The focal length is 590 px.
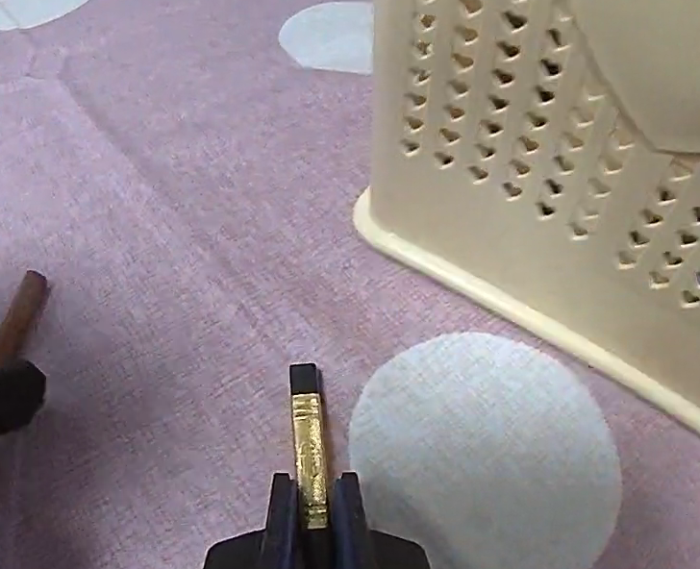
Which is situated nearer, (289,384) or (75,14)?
(289,384)

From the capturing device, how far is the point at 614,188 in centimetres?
11.2

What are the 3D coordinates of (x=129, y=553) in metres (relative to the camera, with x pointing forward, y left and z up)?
(0.115, 0.049, -0.059)

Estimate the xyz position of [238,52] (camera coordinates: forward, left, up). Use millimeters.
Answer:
(231, 45, 98)

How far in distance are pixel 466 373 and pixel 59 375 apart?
4.17 inches

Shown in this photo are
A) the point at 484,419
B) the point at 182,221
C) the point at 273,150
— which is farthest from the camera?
the point at 273,150

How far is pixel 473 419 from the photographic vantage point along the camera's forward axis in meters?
0.14

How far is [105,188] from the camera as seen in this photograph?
0.594 feet

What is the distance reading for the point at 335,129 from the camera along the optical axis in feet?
0.66

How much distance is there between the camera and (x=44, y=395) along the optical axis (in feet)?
0.45

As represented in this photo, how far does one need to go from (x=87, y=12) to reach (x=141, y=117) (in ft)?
0.37

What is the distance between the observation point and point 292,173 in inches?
7.38

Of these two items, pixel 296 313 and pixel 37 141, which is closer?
pixel 296 313

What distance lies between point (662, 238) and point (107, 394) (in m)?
0.14

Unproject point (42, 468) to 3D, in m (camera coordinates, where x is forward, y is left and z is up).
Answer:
(0.125, 0.075, -0.044)

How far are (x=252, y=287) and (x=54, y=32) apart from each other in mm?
197

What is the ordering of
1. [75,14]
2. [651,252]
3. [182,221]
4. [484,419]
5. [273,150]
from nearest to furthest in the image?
[651,252] → [484,419] → [182,221] → [273,150] → [75,14]

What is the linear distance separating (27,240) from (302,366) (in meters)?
0.10

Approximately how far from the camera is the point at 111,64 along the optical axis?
22.7cm

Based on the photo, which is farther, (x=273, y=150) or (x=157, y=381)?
(x=273, y=150)

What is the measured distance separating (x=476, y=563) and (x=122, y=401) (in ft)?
0.30

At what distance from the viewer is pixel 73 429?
0.432 ft

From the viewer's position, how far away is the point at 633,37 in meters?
0.09
